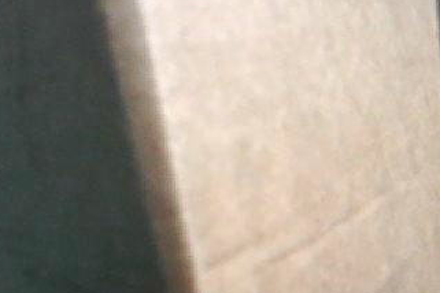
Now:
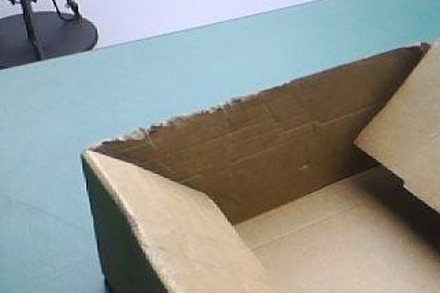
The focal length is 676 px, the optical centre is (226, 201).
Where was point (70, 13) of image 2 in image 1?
out of view
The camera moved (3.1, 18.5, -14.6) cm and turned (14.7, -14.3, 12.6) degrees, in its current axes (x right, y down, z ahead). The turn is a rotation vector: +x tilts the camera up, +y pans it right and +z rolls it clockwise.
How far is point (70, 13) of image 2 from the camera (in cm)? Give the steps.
In image 1: out of view, so can't triangulate
Depth by eye ≈ 238.7 cm
